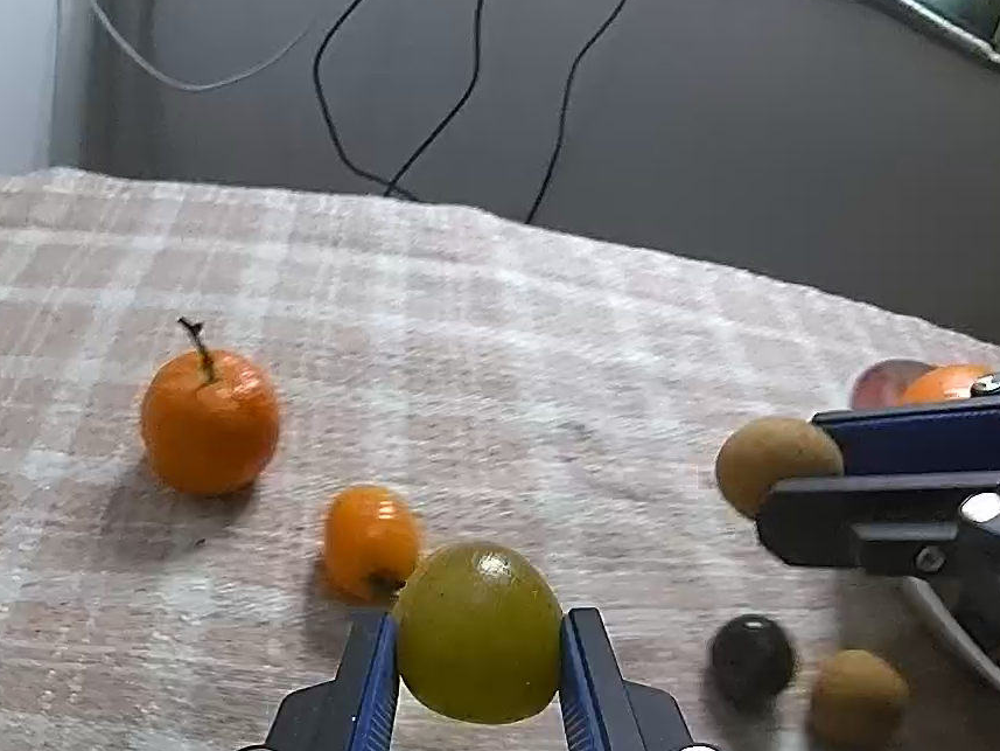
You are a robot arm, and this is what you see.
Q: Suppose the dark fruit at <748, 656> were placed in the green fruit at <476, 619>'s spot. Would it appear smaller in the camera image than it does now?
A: no
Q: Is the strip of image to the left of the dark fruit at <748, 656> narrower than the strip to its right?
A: no
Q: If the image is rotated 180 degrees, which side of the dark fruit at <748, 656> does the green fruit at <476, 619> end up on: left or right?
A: right
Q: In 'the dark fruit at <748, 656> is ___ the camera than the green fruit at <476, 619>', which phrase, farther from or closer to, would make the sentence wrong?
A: closer to
